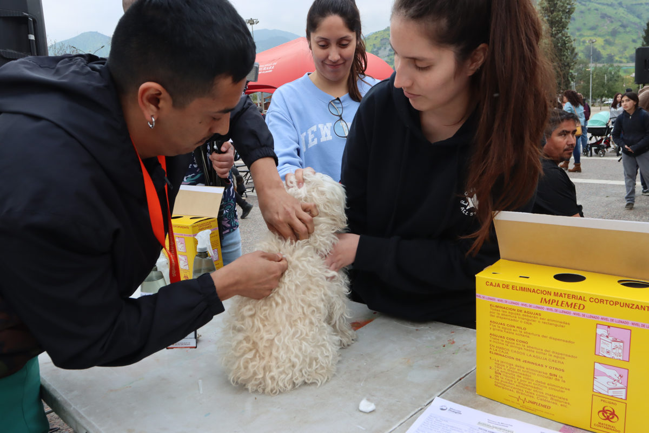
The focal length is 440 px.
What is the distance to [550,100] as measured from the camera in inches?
53.2

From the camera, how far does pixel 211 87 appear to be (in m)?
0.97

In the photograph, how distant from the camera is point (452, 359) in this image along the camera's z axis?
1288mm

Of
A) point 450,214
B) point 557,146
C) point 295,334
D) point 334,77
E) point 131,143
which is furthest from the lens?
point 557,146

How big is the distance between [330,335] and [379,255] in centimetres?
31

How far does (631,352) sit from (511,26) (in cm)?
84

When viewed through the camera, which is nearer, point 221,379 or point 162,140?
point 162,140

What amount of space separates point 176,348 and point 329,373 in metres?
0.56

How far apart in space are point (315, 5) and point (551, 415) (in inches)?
84.0

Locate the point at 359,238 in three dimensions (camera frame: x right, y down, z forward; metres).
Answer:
(0.12, 0.07, 1.45)

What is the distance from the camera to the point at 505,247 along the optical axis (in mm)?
1146

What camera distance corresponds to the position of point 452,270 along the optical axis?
4.74 ft

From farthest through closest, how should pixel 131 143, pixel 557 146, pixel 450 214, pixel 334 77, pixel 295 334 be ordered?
pixel 557 146 > pixel 334 77 > pixel 450 214 > pixel 295 334 > pixel 131 143

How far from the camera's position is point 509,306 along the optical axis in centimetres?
102

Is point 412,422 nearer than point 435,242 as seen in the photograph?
Yes

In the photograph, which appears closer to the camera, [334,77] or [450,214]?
[450,214]

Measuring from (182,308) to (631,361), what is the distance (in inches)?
37.8

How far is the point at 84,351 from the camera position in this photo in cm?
92

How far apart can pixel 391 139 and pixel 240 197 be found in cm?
576

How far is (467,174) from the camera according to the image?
1.38m

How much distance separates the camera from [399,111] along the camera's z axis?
146cm

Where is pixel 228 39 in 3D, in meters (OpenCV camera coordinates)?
(-0.21, -0.38, 0.94)

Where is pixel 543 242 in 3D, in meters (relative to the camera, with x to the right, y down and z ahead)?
(0.54, 0.06, 1.08)
